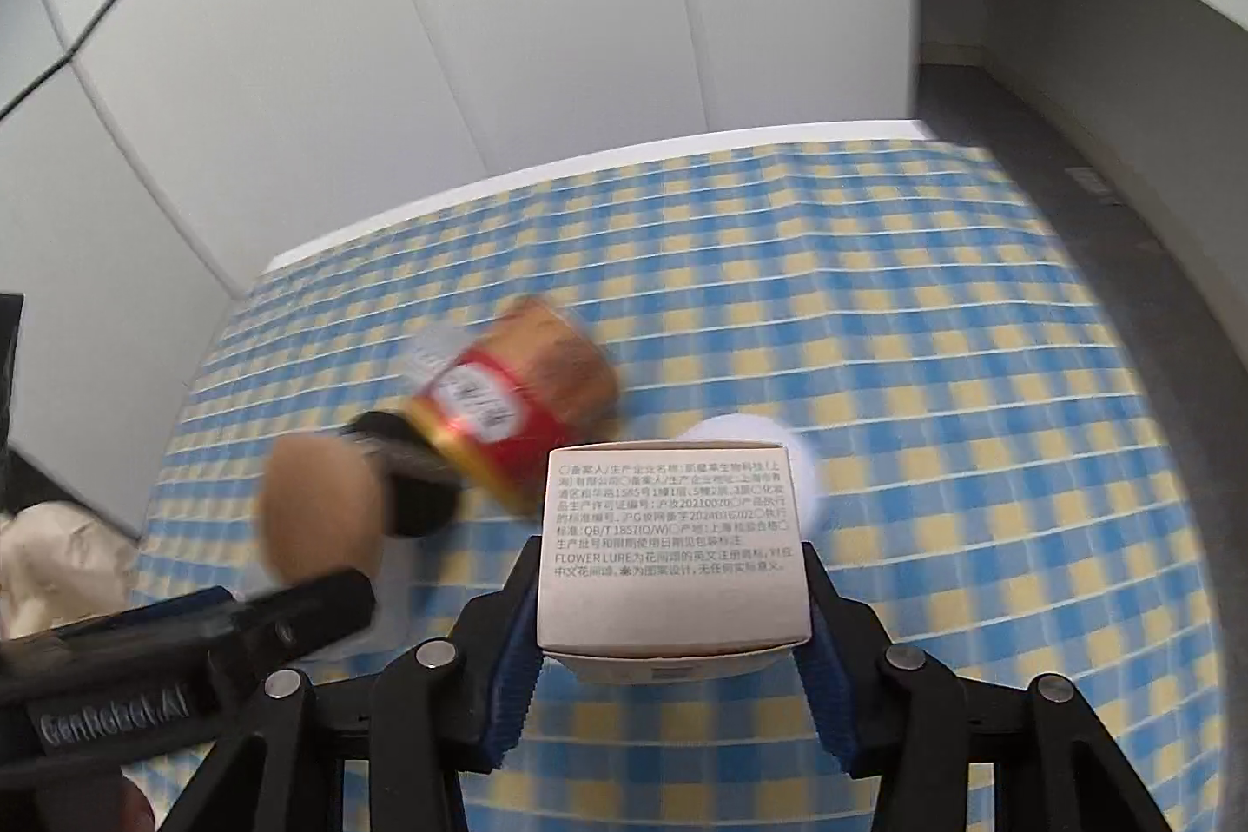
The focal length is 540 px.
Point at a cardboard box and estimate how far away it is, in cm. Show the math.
Position in the image: (673, 571)
Opposite edges: (541, 567), (801, 554)
Apparent size = sqrt((801 - 541)^2 + (567 - 554)^2) = 260 px
Real size: about 4.8 cm
Distance from the camera = focal length * real size / apparent size = 540 * 4.8 / 260 = 10.0 cm
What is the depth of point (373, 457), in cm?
15.8
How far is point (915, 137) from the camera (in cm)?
28.4
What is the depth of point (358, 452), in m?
0.153
